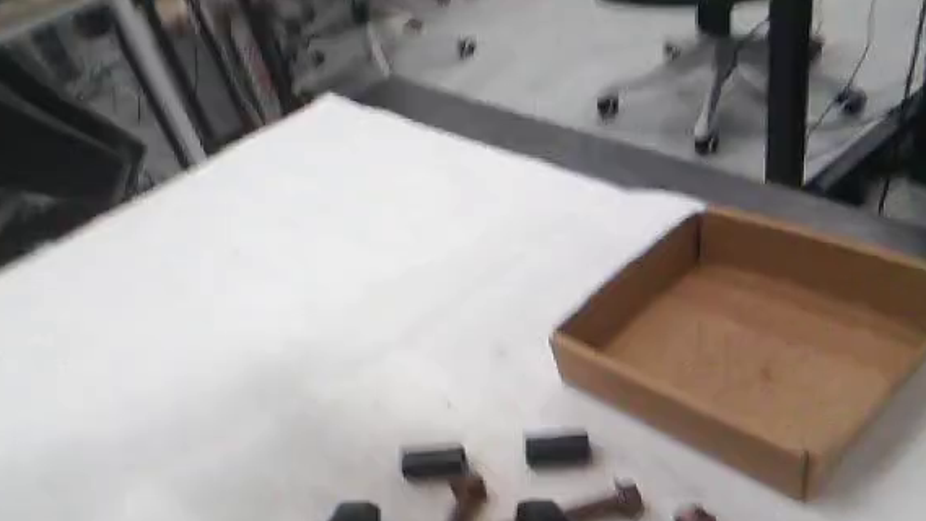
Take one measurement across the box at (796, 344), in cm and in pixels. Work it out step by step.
Actual size ≈ 17.0 cm
Edge pixels: (632, 262), (894, 394)
Size in the image = √((894 − 632)² + (394 − 262)²) = 293 px
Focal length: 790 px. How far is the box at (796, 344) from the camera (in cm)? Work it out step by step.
Distance = focal length × actual size ÷ size in the image = 790 × 17.0 ÷ 293 = 45.8 cm
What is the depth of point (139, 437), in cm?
53.1
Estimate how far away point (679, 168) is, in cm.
62.7
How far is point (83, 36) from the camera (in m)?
3.15
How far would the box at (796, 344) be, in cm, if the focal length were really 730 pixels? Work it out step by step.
Distance = focal length × actual size ÷ size in the image = 730 × 17.0 ÷ 293 = 42.4 cm
